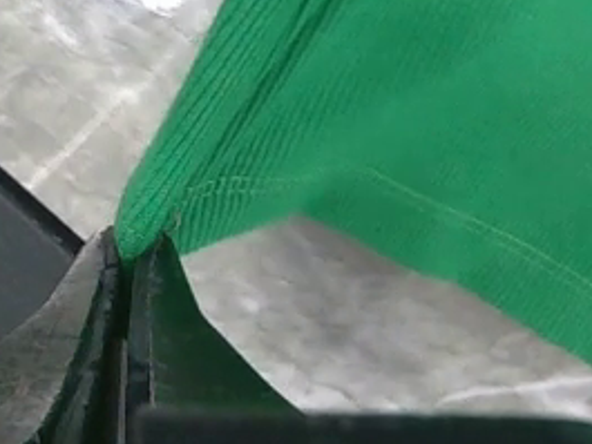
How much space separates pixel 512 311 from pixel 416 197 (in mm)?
34

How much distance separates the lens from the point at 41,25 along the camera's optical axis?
0.612 feet

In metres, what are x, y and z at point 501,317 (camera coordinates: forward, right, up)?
(0.209, 0.045, -0.021)

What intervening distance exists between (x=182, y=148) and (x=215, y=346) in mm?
56

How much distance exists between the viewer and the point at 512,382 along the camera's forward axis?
0.21 m

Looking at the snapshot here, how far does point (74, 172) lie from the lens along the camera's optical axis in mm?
200

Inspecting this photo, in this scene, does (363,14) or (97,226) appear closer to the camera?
(363,14)

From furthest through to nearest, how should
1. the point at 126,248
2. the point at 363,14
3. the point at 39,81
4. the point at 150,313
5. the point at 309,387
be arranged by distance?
1. the point at 309,387
2. the point at 39,81
3. the point at 363,14
4. the point at 126,248
5. the point at 150,313

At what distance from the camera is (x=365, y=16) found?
0.16 m

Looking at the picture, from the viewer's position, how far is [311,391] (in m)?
0.21

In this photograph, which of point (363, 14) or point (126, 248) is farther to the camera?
point (363, 14)

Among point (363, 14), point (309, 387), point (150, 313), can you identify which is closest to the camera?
point (150, 313)

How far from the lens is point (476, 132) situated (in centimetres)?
18.2

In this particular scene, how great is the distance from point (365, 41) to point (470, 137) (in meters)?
0.03

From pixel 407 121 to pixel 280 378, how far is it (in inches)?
2.91

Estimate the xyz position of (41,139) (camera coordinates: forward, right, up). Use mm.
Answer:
(197, -59, 19)

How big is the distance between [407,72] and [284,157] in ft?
0.10

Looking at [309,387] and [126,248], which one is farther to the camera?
[309,387]

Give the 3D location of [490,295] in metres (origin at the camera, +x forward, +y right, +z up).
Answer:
(0.199, 0.041, -0.015)

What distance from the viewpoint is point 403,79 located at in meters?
0.17

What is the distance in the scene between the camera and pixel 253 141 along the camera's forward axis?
0.17 meters

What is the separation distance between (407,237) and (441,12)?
0.161 ft

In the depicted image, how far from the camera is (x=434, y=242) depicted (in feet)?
0.63
